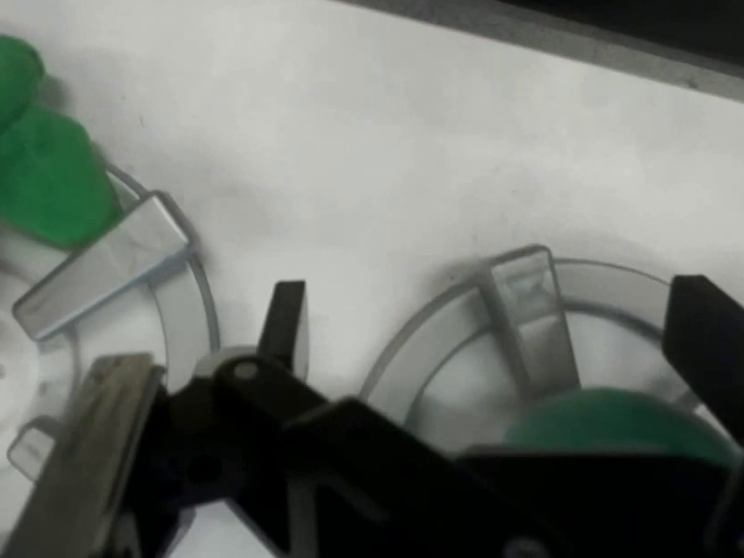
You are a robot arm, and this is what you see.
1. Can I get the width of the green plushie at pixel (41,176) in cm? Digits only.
3.4
